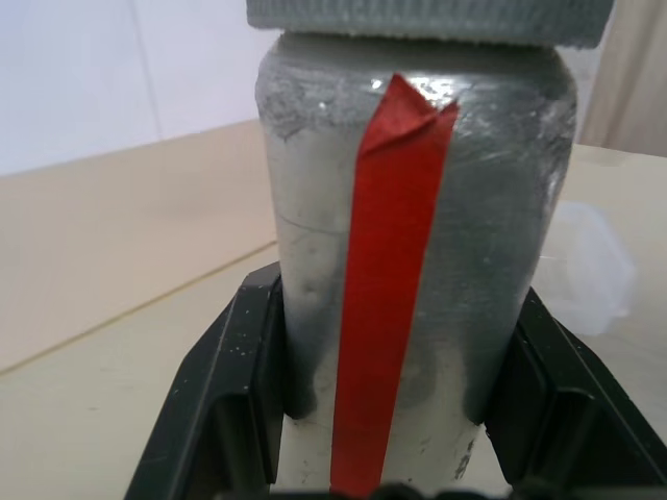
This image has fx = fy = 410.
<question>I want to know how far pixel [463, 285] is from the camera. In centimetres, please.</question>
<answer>5.7 centimetres</answer>
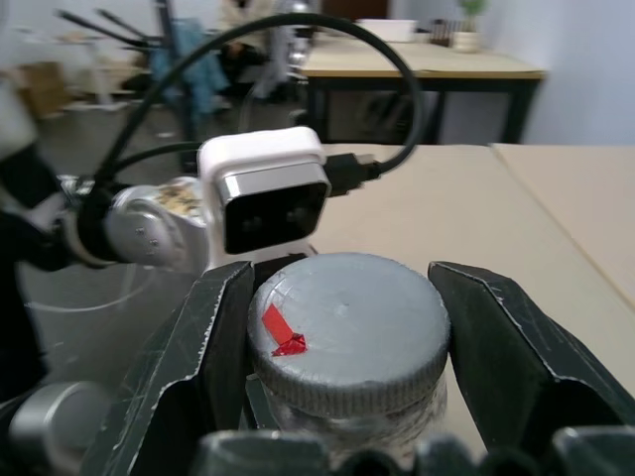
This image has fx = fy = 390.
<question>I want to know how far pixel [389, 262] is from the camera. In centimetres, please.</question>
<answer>10.2 centimetres</answer>
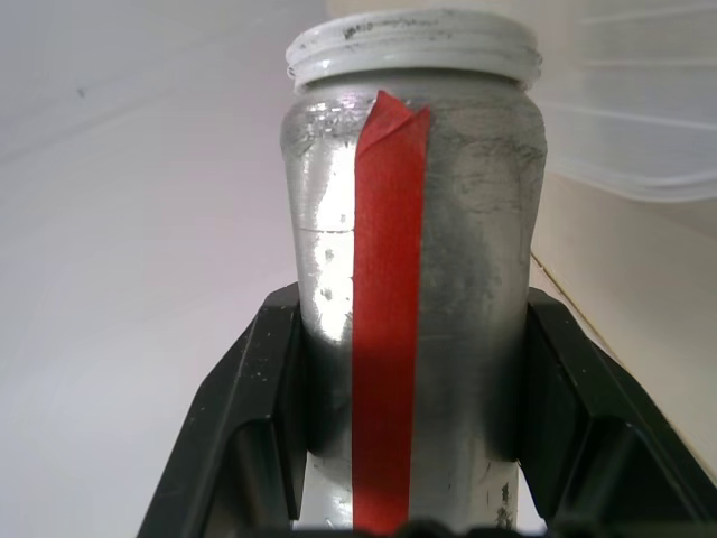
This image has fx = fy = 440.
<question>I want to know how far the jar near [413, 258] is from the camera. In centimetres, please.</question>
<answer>6.0 centimetres</answer>
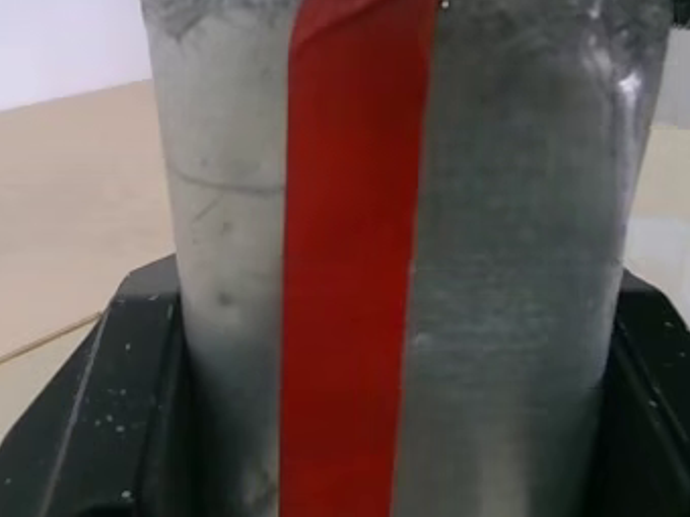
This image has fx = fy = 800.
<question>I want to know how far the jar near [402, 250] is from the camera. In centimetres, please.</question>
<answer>5.9 centimetres</answer>
